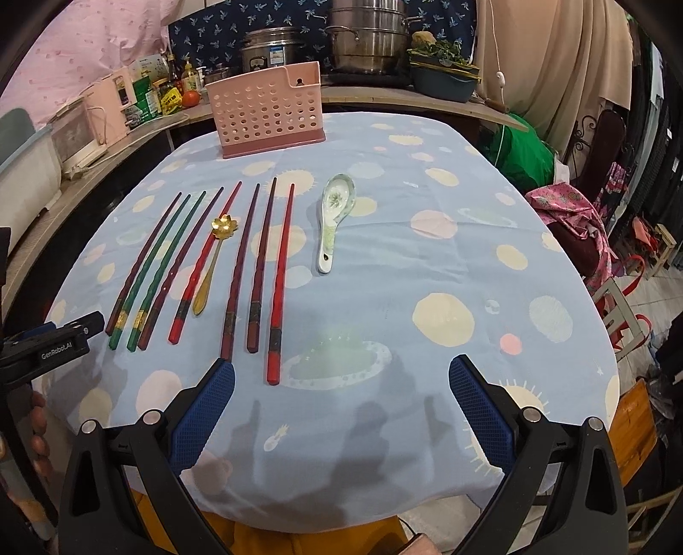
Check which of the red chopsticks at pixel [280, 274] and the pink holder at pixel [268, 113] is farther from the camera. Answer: pink holder
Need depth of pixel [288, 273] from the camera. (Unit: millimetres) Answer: 218
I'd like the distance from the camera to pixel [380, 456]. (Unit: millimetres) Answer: 128
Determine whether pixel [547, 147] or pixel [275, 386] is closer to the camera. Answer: pixel [275, 386]
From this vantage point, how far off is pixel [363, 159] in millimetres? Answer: 347
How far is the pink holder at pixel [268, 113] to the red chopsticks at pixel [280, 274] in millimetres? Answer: 308
